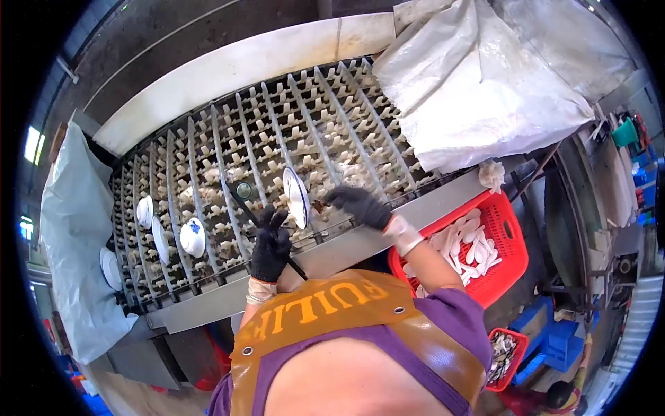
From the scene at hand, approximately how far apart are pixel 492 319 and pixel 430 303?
1.757 metres

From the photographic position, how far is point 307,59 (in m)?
0.599

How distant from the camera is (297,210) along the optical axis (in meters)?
0.571

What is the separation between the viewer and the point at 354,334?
0.183 meters

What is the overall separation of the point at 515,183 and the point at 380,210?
1571mm

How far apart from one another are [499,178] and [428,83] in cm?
40.2

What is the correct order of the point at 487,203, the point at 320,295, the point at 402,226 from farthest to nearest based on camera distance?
the point at 487,203 → the point at 402,226 → the point at 320,295

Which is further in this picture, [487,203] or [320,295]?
[487,203]

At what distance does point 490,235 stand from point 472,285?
23.0cm

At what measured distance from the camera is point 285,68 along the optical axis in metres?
0.601

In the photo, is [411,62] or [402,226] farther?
[411,62]

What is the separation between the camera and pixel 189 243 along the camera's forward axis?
454 millimetres

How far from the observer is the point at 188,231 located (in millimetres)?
462

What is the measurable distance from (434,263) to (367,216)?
6.90 inches

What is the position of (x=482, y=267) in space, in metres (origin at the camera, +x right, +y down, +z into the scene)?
(0.562, 0.257, 0.737)

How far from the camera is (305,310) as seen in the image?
9.72 inches

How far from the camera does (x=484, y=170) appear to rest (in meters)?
0.582

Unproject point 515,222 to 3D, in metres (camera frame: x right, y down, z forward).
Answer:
(0.634, 0.063, 0.622)

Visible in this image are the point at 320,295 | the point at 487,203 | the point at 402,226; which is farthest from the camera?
the point at 487,203

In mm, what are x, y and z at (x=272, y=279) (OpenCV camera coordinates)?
(-161, 156, 417)

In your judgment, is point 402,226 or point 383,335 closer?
point 383,335

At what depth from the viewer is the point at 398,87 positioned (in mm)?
652

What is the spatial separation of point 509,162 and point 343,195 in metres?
0.891
